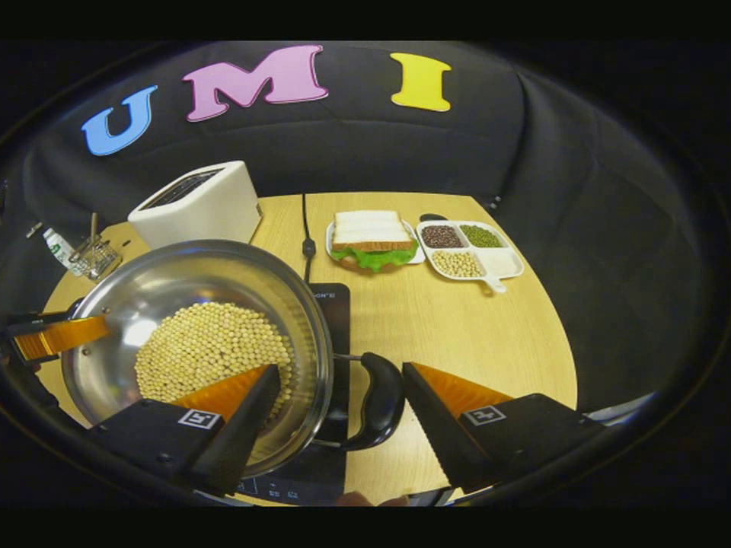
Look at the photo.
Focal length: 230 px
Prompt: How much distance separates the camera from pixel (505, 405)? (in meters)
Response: 0.068 m

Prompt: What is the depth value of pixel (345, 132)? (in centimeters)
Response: 42.3 cm

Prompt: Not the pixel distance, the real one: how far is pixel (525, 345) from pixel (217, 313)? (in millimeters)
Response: 361 mm

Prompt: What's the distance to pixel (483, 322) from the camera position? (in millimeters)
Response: 246 mm

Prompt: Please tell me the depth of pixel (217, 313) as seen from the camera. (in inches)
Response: 7.1 in

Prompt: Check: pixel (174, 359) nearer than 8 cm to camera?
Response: no

